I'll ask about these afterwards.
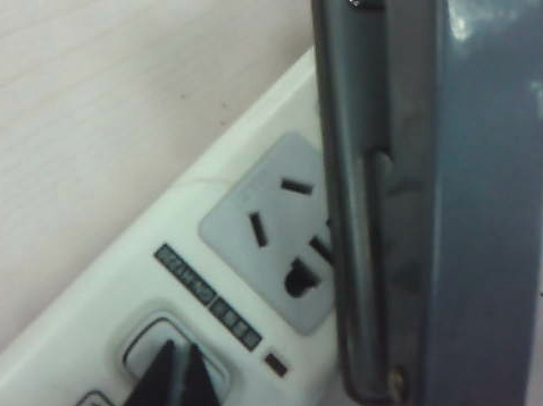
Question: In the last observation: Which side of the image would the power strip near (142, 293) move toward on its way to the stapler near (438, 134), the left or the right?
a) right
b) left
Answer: a

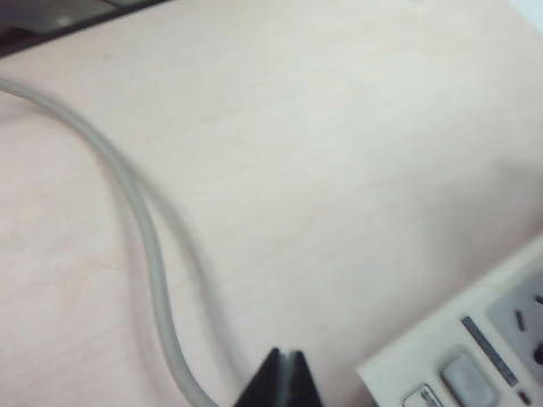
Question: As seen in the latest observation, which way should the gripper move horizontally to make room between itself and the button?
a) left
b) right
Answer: a

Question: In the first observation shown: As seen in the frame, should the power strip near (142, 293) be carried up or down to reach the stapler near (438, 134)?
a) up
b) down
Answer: a

